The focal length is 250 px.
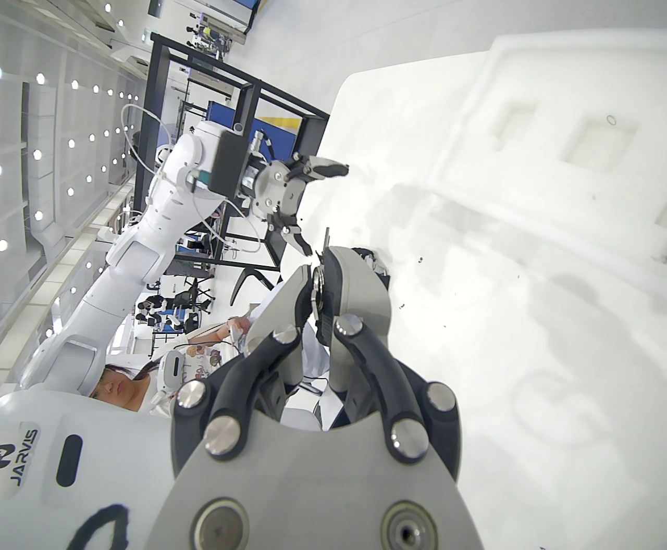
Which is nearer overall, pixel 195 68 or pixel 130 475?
pixel 130 475

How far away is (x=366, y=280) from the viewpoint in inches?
3.83

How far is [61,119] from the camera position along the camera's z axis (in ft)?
13.038

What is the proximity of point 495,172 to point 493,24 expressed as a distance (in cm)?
115.5

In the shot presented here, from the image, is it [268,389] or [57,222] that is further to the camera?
[57,222]

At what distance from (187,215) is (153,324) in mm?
5227

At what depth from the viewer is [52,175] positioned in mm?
4124

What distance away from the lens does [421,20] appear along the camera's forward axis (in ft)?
3.956

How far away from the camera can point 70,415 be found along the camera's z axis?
33.1cm

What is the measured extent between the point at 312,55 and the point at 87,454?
306.2cm

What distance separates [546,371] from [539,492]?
0.426 ft

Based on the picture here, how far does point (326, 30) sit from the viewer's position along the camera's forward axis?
6.992 ft

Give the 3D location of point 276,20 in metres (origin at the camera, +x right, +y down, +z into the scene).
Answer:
(-0.699, -3.713, 3.536)

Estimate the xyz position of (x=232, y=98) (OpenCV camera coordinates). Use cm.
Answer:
(-173.9, -317.1, 462.8)

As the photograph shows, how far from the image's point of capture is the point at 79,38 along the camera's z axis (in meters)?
3.690

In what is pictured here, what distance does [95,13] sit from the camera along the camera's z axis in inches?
153.20

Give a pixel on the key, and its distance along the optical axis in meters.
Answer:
(317, 285), 0.116 meters

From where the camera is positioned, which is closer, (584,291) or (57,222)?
(584,291)
